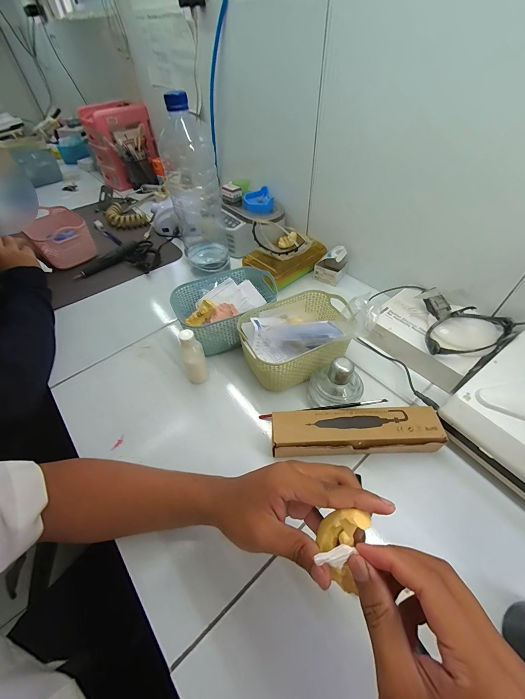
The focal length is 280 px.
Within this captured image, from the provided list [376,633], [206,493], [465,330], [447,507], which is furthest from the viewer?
[465,330]

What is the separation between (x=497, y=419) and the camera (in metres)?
0.327

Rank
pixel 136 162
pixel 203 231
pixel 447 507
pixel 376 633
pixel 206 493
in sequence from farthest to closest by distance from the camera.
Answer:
pixel 136 162 → pixel 203 231 → pixel 447 507 → pixel 206 493 → pixel 376 633

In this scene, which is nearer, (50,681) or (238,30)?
(50,681)

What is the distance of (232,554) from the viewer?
0.311 m

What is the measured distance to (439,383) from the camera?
43.6 centimetres

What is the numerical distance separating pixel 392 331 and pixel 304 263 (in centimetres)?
25.1

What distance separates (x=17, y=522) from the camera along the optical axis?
267 millimetres

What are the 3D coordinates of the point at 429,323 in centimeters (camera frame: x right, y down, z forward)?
(27.1, -4.2, 45.7)

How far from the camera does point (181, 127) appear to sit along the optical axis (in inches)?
16.65

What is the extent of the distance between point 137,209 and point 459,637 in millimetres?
1073

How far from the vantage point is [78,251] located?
2.190ft

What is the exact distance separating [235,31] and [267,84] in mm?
120

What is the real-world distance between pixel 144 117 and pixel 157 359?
3.151ft

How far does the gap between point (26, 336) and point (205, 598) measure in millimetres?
466

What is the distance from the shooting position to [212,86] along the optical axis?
25.03 inches

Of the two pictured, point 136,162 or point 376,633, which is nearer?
point 376,633

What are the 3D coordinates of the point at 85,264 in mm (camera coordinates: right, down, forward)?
(-422, -203, 672)

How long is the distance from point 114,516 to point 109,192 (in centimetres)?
93.9

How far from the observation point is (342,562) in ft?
0.638

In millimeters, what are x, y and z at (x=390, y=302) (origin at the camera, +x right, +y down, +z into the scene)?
(227, -83, 497)

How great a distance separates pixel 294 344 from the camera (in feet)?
1.492

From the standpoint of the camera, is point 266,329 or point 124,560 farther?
point 266,329
